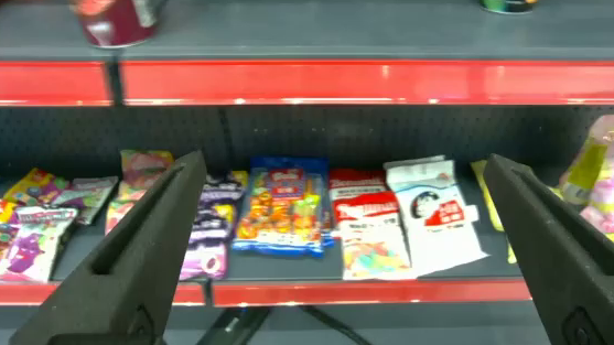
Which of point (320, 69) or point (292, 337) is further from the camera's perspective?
point (292, 337)

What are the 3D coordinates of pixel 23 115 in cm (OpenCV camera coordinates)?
(-58.2, -11.8, 76.5)

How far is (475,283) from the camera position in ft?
2.065

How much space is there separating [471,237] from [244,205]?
0.434m

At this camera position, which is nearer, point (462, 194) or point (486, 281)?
point (486, 281)

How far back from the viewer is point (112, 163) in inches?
33.09

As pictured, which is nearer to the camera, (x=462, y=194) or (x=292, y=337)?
(x=462, y=194)

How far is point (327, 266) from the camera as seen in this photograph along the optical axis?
2.106ft

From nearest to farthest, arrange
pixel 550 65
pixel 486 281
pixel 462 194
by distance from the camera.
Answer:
1. pixel 550 65
2. pixel 486 281
3. pixel 462 194

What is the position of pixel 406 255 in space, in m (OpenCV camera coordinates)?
(0.180, 0.150, 0.642)

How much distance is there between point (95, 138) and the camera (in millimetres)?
798

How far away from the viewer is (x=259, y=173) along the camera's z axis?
0.759 metres

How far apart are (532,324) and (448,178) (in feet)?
1.831

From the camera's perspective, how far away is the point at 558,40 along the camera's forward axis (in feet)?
1.161

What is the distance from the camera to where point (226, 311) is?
3.163 ft

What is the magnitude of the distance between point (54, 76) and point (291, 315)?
818mm

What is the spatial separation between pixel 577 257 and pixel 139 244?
0.335 ft

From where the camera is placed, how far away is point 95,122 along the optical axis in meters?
0.772

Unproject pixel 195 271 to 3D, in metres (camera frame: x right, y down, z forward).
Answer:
(-0.194, 0.174, 0.634)

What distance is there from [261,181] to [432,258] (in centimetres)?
36.2

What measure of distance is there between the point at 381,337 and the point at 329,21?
0.825 meters

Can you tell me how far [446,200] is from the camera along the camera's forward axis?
0.690m

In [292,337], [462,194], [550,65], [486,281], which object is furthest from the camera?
[292,337]
